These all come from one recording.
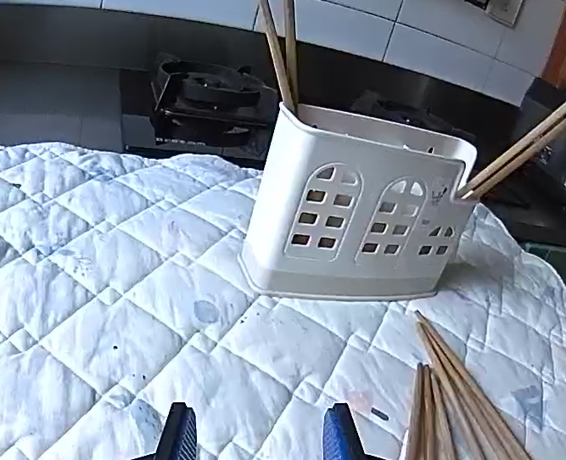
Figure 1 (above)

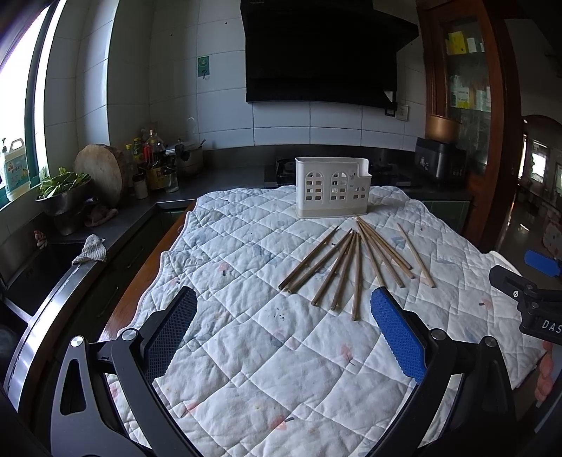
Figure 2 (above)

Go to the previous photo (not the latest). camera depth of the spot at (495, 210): 34.0 inches
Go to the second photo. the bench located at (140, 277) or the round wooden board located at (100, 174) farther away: the round wooden board
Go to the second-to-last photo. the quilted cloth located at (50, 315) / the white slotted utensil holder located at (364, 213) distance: 9.6 inches
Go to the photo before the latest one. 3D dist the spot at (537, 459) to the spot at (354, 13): 41.2 inches
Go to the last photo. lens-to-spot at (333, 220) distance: 20.9 inches
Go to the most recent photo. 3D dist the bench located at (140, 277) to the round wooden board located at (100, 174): 24.4 inches
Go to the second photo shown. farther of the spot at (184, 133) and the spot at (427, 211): the spot at (184, 133)
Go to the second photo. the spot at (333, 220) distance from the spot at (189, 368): 17.6 inches
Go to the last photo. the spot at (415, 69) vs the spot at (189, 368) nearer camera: the spot at (189, 368)
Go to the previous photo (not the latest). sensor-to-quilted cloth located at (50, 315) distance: 13.1 inches
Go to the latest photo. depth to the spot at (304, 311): 10.9 inches
